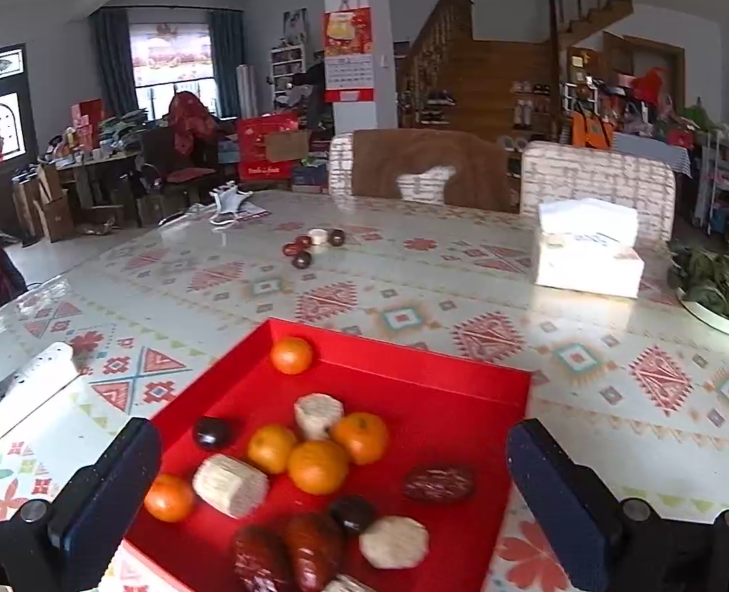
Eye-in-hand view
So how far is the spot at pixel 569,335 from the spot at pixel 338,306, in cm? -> 25.0 cm.
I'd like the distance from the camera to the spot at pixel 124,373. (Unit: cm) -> 34.9 cm.
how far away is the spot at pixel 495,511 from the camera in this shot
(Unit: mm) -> 216 mm.
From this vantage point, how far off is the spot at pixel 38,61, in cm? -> 318.2 cm.
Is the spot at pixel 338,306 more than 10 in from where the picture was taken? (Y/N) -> Y.
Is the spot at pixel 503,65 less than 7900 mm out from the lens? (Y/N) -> Y.
